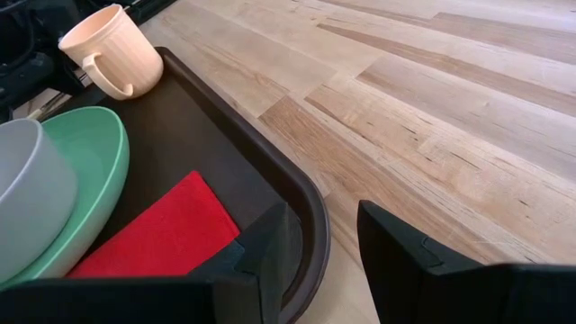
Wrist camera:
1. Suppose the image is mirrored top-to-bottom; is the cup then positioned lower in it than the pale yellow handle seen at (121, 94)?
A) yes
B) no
A)
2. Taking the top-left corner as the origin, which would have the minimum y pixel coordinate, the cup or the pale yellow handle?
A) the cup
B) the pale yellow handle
A)
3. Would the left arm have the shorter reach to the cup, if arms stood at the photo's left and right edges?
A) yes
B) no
A)
